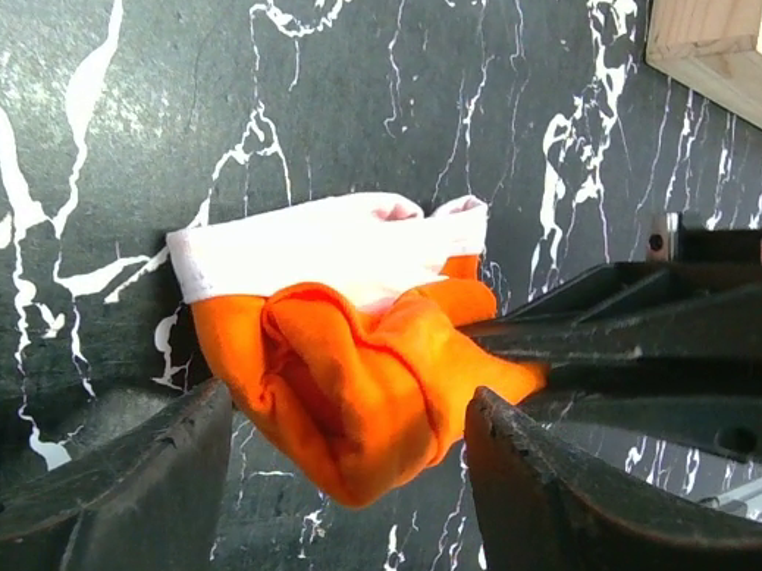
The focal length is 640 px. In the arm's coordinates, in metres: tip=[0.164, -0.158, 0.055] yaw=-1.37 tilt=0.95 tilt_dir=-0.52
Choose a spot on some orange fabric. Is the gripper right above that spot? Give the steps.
Orange fabric: pixel (351, 382)
Where the gripper would land: (345, 398)
Offset right in the image ≈ 0.001 m
Offset up in the image ≈ 0.004 m
Image right, in the arm's axes = (cos(yaw), sin(yaw)) = (cos(-1.37), sin(-1.37)) = (0.199, -0.980)
Image up, in the arm's axes = (-sin(yaw), cos(yaw)) = (0.980, 0.199)
Move = offset right × image right + offset up × image up = 0.001 × (0.199, -0.980) + 0.004 × (0.980, 0.199) = (0.004, 0.000) m
New position = tip + move = (0.164, -0.158) + (0.004, 0.000) = (0.168, -0.158) m
Length of the move = √(0.004² + 0.000²) = 0.004 m
Lined up (within 0.02 m)? 0.004 < 0.02, so yes
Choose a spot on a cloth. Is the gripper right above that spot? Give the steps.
Cloth: pixel (334, 291)
Where the gripper would land: (345, 398)
Offset right in the image ≈ 0.007 m
Offset up in the image ≈ 0.024 m
Image right, in the arm's axes = (cos(yaw), sin(yaw)) = (cos(-1.37), sin(-1.37)) = (0.199, -0.980)
Image up, in the arm's axes = (-sin(yaw), cos(yaw)) = (0.980, 0.199)
Move = offset right × image right + offset up × image up = 0.007 × (0.199, -0.980) + 0.024 × (0.980, 0.199) = (0.025, -0.002) m
New position = tip + move = (0.164, -0.158) + (0.025, -0.002) = (0.189, -0.160) m
Length of the move = √(0.025² + (-0.002)²) = 0.025 m
Lined up (within 0.02 m)? 0.025 ≥ 0.02, so no
